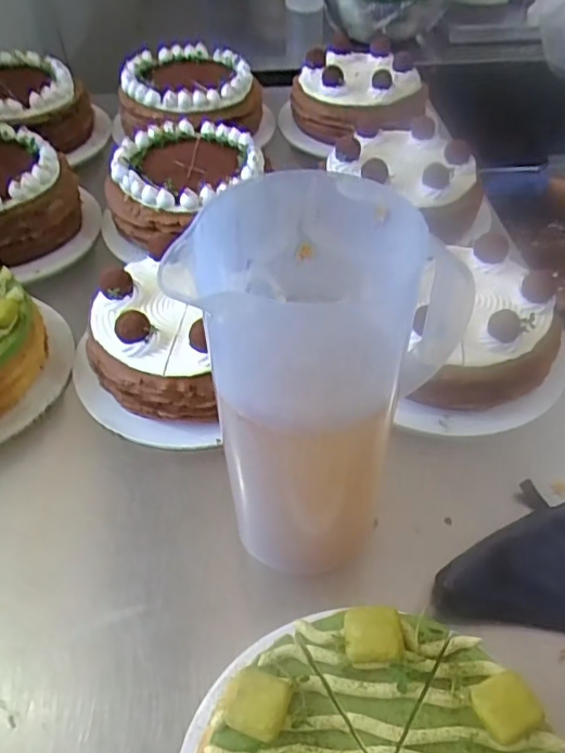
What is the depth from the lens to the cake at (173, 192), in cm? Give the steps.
Edges: (122, 239), (248, 133)
Physical size across the view ≈ 17.6 cm
Size in pixels = √((248 − 122)² + (239 − 133)²) = 165 px
Focal length ≈ 600 px
Depth = focal length × physical size ÷ size in pixels = 600 × 17.6 ÷ 165 = 64.0 cm
